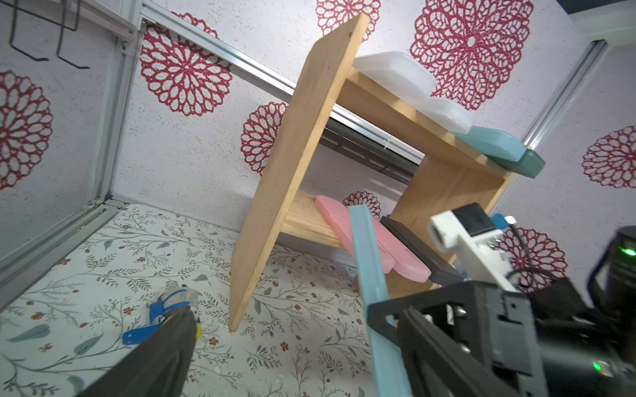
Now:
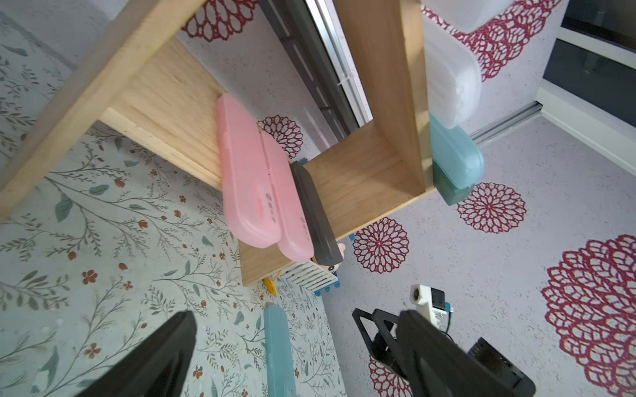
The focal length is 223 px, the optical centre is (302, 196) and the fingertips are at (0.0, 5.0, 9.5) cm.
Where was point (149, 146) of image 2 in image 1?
[301, 236]
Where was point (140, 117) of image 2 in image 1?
[294, 223]
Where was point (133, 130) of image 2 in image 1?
[293, 230]
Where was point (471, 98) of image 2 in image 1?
[462, 114]
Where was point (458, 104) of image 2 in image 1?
[456, 121]
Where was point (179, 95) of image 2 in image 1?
[299, 207]
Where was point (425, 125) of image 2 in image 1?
[454, 139]
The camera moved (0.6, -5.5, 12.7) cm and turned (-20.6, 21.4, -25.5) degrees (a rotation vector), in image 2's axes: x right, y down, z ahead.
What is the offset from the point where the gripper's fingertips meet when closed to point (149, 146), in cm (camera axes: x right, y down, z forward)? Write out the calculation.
In image 1: (301, 236)
Lens distortion: small
Without the rotation = (301, 236) rotated by (20.6, -21.4, 25.5) degrees = (215, 132)
Parallax in x = 215 - 149 = 66 px
Pixels from centre = 215 - 302 = -87 px
Depth = (focal length * move right - pixels from centre * move ahead) / parallax = (223 * 0.6 - (-87) * 12.7) / 66 = (133.8 - (-1104.9)) / 66 = 1238.7 / 66 = 18.8 cm
Right of the camera ~ -12.8 cm
Down from the camera ~ -4.0 cm
Offset = (right, down, depth) - fingertips = (-12.8, -4.0, 18.8) - (0.0, 5.0, 9.5) = (-12.8, -9.0, 9.3) cm
Between the fingers? no
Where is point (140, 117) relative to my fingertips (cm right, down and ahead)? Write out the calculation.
In image 1: (294, 223)
Lens distortion: small
Without the rotation = (294, 223) rotated by (20.6, -21.4, 25.5) degrees = (212, 115)
Parallax in x = 212 - 140 = 72 px
Pixels from centre = 212 - 302 = -90 px
Depth = (focal length * move right - pixels from centre * move ahead) / parallax = (223 * 0.6 - (-90) * 12.7) / 72 = (133.8 - (-1143)) / 72 = 1276.8 / 72 = 17.7 cm
Right of the camera ~ -12.9 cm
Down from the camera ~ -5.8 cm
Offset = (right, down, depth) - fingertips = (-12.9, -5.8, 17.7) - (0.0, 5.0, 9.5) = (-12.9, -10.8, 8.2) cm
Between the fingers? no
